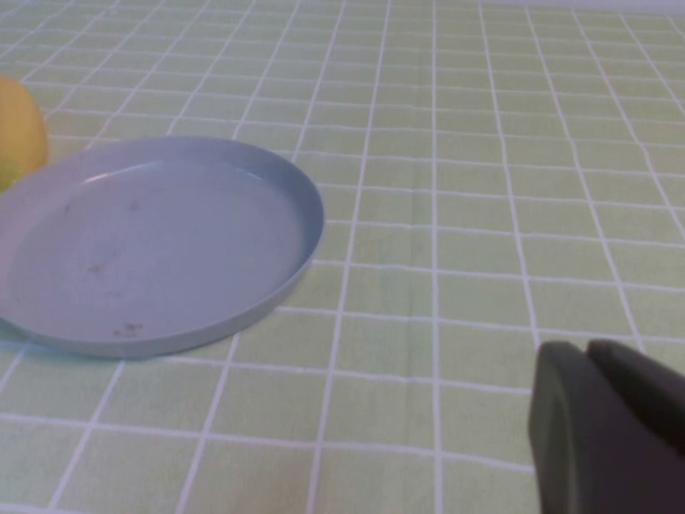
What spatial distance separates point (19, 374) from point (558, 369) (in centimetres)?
26.6

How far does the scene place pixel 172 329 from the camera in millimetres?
321

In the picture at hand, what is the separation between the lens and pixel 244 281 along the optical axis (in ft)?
1.153

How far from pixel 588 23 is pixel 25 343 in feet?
2.274

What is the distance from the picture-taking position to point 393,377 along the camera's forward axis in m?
0.305

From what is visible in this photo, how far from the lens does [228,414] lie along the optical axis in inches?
11.18

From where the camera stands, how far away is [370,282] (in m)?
0.361

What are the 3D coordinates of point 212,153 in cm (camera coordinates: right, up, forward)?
(-8.8, 8.0, 44.6)

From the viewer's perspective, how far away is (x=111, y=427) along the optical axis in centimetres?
27.7

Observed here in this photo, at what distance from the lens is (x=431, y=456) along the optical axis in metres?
0.270

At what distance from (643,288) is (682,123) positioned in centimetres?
24.7

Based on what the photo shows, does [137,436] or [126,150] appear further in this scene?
[126,150]

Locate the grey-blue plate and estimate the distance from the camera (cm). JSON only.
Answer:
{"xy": [160, 251], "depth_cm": 37.1}

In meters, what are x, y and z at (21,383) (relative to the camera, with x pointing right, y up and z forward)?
(-0.143, -0.051, 0.294)

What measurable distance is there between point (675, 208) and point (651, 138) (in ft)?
0.342

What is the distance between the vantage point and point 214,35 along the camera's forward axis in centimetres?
67.4

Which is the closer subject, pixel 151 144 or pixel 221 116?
pixel 151 144

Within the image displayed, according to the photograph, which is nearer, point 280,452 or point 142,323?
point 280,452
